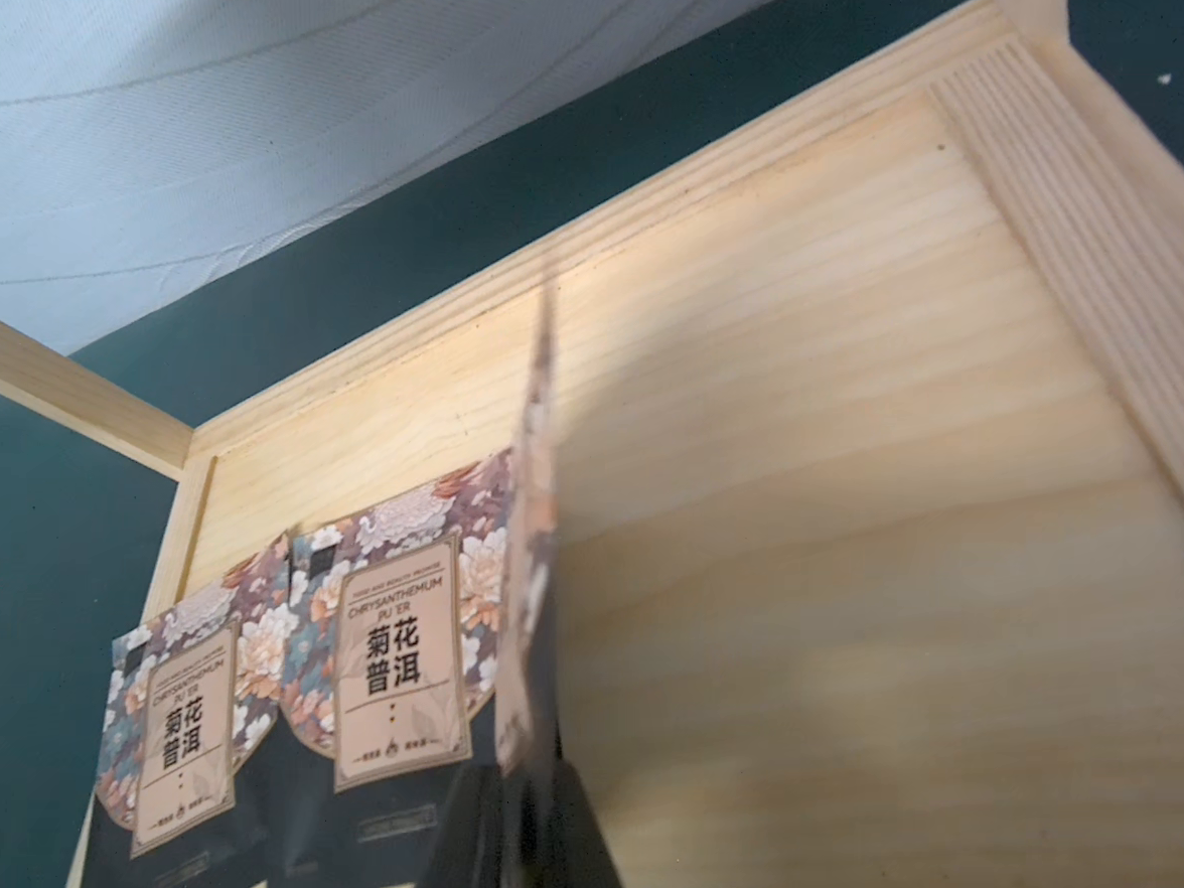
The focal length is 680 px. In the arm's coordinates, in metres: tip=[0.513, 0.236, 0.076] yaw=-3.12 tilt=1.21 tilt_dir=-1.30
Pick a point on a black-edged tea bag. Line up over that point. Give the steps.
Black-edged tea bag: pixel (394, 574)
Going straight down, the gripper lands at: (623, 850)
Offset right in the image: about -0.060 m
Offset up in the image: about 0.064 m
Image right, in the arm's axes = (cos(yaw), sin(yaw)) = (cos(-3.12), sin(-3.12)) = (-1.000, -0.022)
Image up, in the arm's axes = (-sin(yaw), cos(yaw)) = (0.022, -1.000)
Move = offset right * image right + offset up * image up = -0.060 * (-1.000, -0.022) + 0.064 * (0.022, -1.000) = (0.061, -0.063) m
Goal = tip + move = (0.513, 0.236) + (0.061, -0.063) = (0.574, 0.173) m
Distance to move = sqrt(0.061^2 + (-0.063)^2) = 0.088 m
Lined up to begin with (within 0.02 m)? 0.088 >= 0.02, so no
